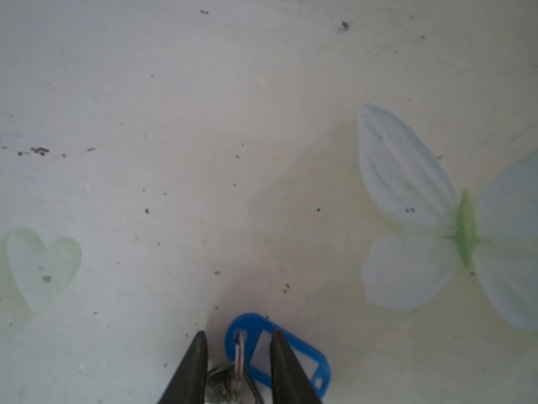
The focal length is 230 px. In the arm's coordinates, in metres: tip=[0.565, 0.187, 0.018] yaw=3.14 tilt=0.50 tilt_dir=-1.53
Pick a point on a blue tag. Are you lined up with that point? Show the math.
Blue tag: pixel (248, 320)
Going straight down, the gripper lands at: (235, 339)
Offset right in the image ≈ 0.006 m
Offset up in the image ≈ 0.007 m
Image right, in the arm's axes = (cos(yaw), sin(yaw)) = (cos(3.14), sin(3.14)) = (-1.000, 0.002)
Image up, in the arm's axes = (-sin(yaw), cos(yaw)) = (-0.002, -1.000)
Move = offset right × image right + offset up × image up = 0.006 × (-1.000, 0.002) + 0.007 × (-0.002, -1.000) = (-0.006, -0.007) m
New position = tip + move = (0.565, 0.187) + (-0.006, -0.007) = (0.559, 0.180) m
Length of the move = √((-0.006)² + (-0.007)²) = 0.009 m
Lined up (within 0.02 m)? 0.009 < 0.02, so yes
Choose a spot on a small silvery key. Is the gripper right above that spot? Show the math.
Small silvery key: pixel (219, 381)
Going straight down, the gripper lands at: (235, 339)
Offset right in the image ≈ -0.007 m
Offset up in the image ≈ -0.015 m
Image right, in the arm's axes = (cos(yaw), sin(yaw)) = (cos(3.14), sin(3.14)) = (-1.000, 0.002)
Image up, in the arm's axes = (-sin(yaw), cos(yaw)) = (-0.002, -1.000)
Move = offset right × image right + offset up × image up = -0.007 × (-1.000, 0.002) + (-0.015) × (-0.002, -1.000) = (0.007, 0.015) m
New position = tip + move = (0.565, 0.187) + (0.007, 0.015) = (0.572, 0.202) m
Length of the move = √(0.007² + 0.015²) = 0.017 m
Lined up (within 0.02 m)? 0.017 < 0.02, so yes
